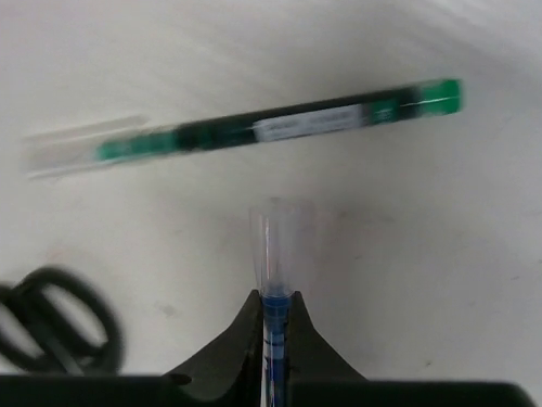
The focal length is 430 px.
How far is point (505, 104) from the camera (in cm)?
12.3
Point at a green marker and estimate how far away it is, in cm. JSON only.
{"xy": [439, 97], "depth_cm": 11.9}
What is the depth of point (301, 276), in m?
0.16
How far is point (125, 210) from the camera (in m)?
0.16
